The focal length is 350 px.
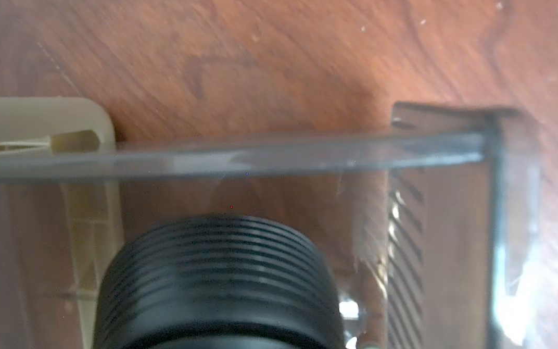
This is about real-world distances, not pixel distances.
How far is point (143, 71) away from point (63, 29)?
4.1 centimetres

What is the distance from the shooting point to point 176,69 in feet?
0.429

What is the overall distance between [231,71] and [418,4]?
0.063 metres

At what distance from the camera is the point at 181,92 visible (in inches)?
5.21

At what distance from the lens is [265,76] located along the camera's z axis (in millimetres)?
127

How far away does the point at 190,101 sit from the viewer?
0.434 ft

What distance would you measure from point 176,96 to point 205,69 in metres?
0.016

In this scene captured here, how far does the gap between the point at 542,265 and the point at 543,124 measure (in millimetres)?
42

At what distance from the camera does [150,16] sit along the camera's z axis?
12.8 cm

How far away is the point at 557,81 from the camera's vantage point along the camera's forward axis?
117mm

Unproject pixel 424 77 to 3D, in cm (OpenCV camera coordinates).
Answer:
(4.5, -2.9, 12.1)

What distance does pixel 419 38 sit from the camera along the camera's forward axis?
0.389 ft

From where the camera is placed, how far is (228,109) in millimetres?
131

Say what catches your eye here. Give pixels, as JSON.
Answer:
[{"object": "sixth mouse", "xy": [224, 327]}]

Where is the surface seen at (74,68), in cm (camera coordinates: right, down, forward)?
(-8.8, -4.3, 13.6)
